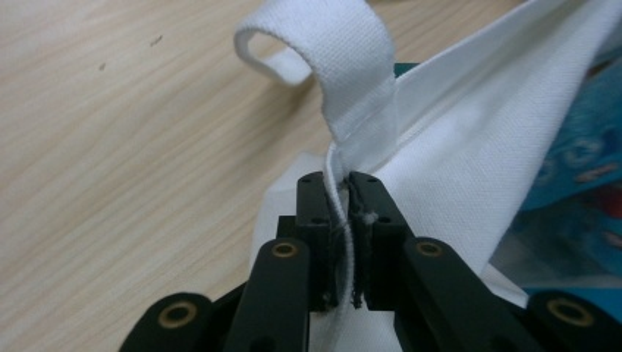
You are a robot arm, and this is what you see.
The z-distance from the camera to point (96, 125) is 0.170 m.
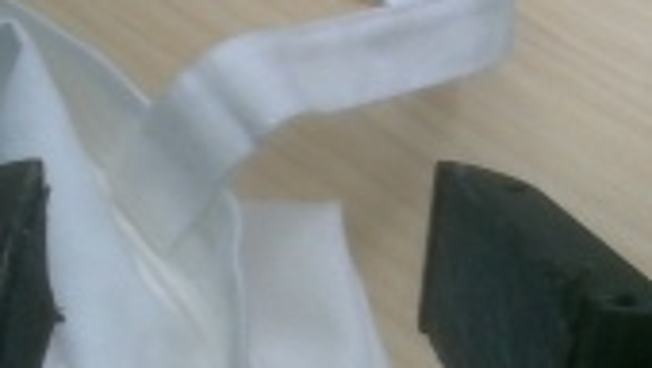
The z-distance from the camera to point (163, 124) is 0.175 m.
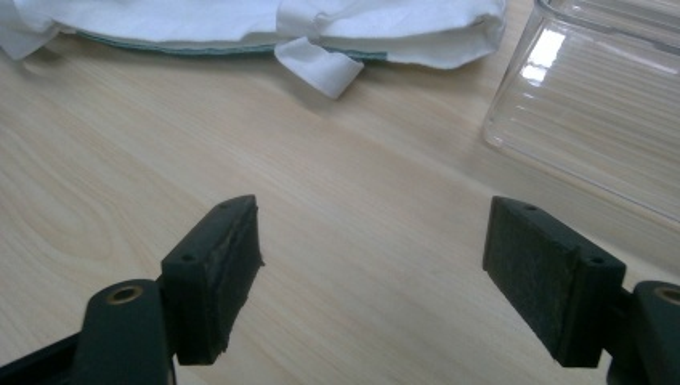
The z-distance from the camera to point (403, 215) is 0.171 m.
